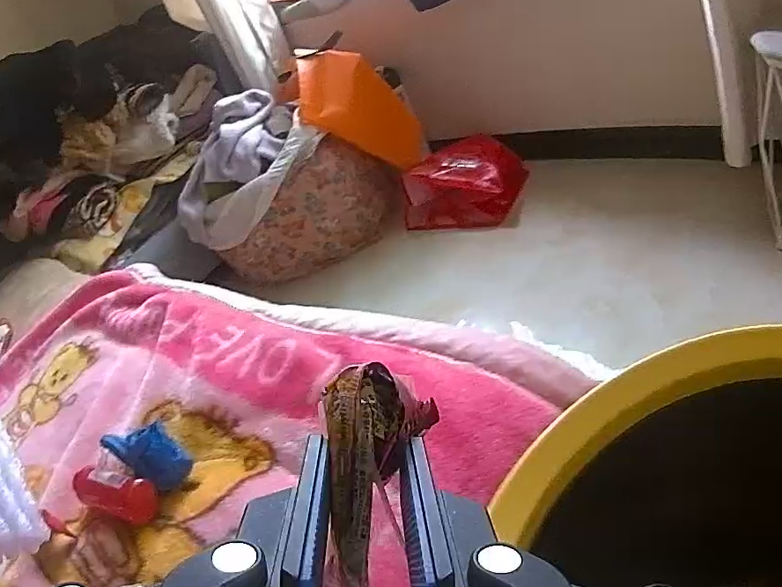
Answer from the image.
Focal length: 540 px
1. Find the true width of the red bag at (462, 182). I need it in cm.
35.2cm.
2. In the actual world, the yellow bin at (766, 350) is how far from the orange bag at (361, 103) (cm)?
135.6cm.
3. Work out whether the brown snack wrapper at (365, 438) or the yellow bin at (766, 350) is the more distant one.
The yellow bin.
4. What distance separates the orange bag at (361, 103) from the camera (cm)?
140.5cm.
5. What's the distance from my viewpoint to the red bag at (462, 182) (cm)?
138.8cm.
